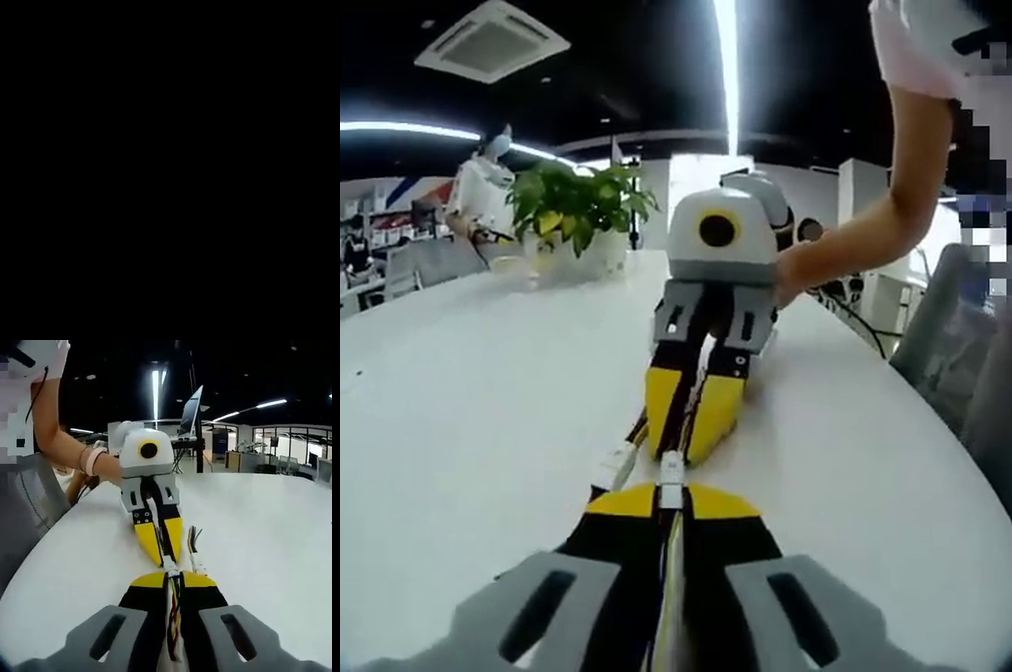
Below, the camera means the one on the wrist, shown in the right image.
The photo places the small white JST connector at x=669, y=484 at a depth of 0.12 metres.
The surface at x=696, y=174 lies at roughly 4.95 metres from the camera.
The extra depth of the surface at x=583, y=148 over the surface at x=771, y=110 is 1.77 metres.
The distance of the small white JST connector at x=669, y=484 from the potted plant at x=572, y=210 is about 0.62 metres.
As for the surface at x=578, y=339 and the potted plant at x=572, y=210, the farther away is the potted plant at x=572, y=210.
